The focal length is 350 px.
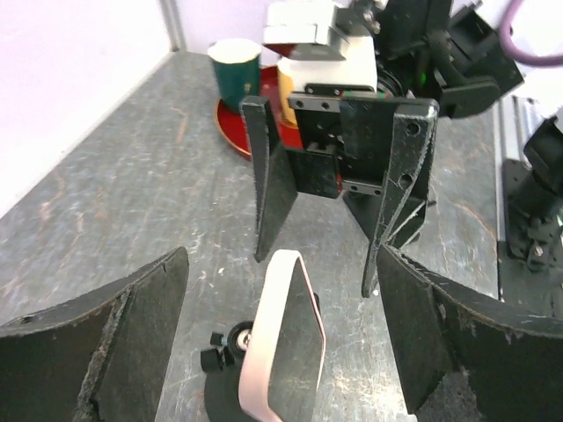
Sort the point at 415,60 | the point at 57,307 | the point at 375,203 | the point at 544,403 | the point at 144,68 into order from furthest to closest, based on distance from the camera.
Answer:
the point at 144,68 → the point at 375,203 → the point at 415,60 → the point at 57,307 → the point at 544,403

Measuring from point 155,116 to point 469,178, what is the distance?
0.574 m

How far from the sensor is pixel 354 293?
440 mm

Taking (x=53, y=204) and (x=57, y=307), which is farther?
(x=53, y=204)

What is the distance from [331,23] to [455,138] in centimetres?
52.6

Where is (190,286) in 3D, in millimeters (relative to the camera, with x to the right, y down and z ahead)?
(-124, 96, 446)

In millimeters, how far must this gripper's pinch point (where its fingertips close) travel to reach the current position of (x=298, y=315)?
47

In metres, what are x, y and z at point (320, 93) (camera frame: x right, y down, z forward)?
(0.024, -0.083, 0.242)

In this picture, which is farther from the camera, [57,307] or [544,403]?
[57,307]

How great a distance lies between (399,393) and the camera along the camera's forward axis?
0.369 meters

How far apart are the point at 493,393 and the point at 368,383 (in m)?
0.347

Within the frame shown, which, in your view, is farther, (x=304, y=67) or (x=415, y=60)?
(x=415, y=60)

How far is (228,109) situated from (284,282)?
55.3cm

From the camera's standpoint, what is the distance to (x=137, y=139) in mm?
618

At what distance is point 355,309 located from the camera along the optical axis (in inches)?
16.81

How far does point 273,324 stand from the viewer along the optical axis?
14.6cm

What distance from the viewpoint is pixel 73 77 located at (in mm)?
605

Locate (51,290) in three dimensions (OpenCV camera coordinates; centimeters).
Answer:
(-30.3, 10.1, 44.0)

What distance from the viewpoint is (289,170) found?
29.0 cm

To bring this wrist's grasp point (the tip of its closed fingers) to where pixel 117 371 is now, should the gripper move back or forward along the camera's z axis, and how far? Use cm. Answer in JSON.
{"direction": "back", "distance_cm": 6.3}

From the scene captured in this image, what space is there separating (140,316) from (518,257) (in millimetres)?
513

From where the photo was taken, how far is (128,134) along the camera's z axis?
62.7cm

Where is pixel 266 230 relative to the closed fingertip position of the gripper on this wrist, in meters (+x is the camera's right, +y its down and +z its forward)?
(-0.014, -0.004, 0.120)

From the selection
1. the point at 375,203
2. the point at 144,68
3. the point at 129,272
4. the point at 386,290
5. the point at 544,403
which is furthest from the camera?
the point at 144,68

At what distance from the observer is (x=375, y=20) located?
0.193 m

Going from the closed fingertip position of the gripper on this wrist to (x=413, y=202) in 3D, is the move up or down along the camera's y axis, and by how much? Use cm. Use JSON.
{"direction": "up", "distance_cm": 2.5}
